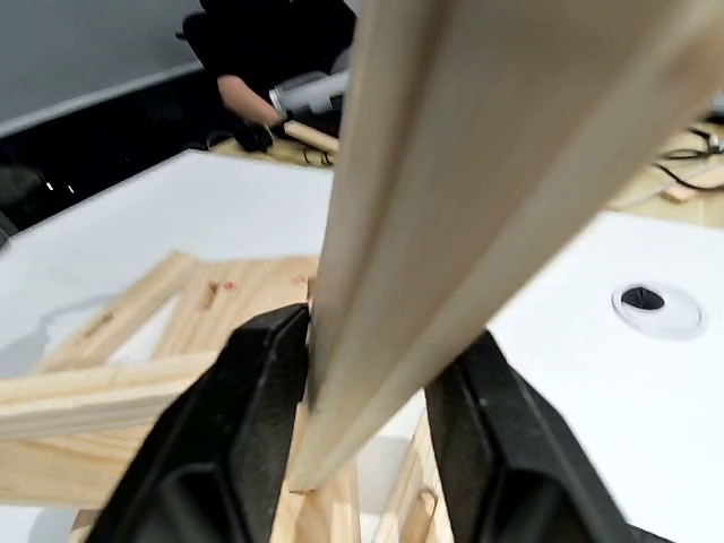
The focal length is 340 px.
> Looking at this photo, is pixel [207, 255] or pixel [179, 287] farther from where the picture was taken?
It's pixel [207, 255].
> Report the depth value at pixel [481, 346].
I'd say 6.6 centimetres.
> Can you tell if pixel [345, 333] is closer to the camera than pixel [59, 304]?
yes
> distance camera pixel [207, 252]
I'd estimate 39.7 centimetres.
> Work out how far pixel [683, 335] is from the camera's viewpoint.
Depth: 23.3 centimetres.
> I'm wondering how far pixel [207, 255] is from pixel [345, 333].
approx 37.2 centimetres
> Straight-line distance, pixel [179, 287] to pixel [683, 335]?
Just about 41.0 centimetres.
